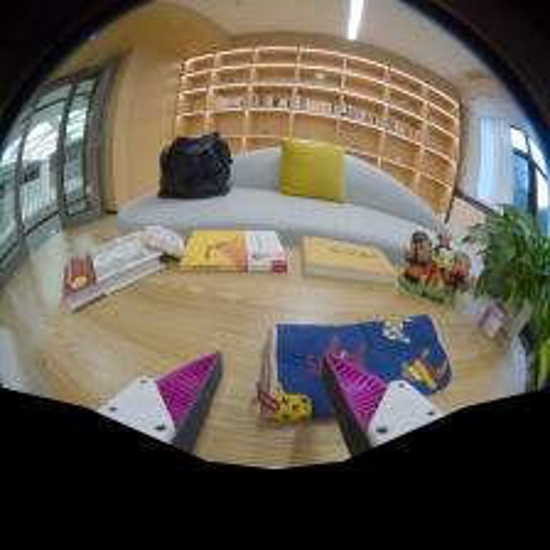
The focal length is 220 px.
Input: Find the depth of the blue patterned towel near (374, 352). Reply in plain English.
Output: About 248 millimeters from the camera.
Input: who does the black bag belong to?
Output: i can't tell who owns the bag from the photo.
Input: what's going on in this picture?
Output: a gripper with two jaws is reaching over a wooden table with books, a folded blue cloth item and some colorful figurines on it, with a sofa and lit shelves behind.
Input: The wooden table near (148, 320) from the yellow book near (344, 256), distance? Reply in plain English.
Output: approx 388 millimeters
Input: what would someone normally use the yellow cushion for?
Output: it's normally used to lean or rest on comfortably while sitting.
